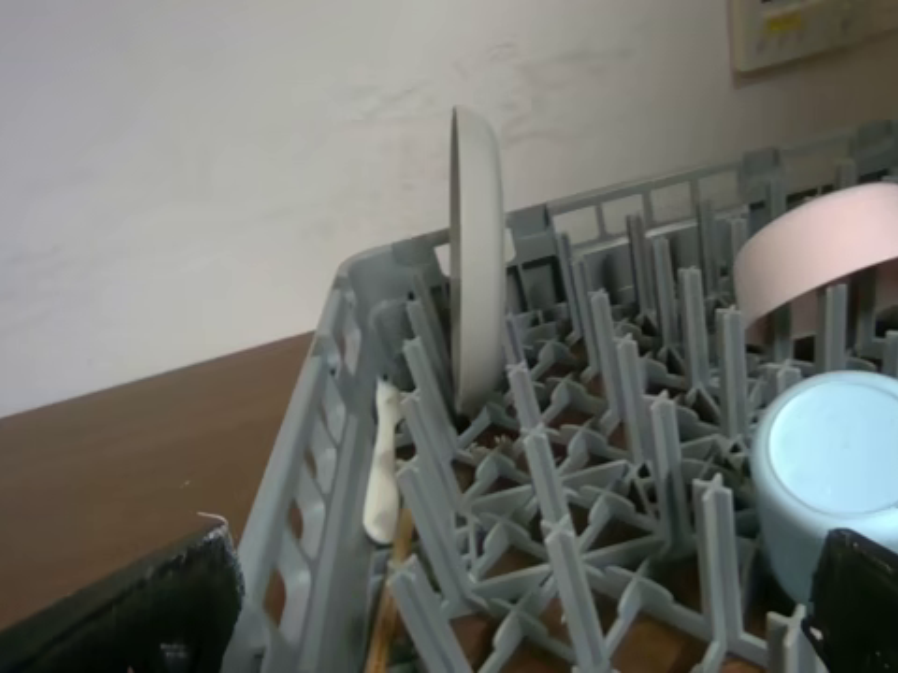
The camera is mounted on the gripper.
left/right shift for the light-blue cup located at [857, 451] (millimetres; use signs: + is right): 99
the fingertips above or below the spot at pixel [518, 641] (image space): above
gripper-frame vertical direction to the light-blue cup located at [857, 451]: down
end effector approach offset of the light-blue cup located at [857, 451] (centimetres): 7.8
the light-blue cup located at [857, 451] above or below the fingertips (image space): above
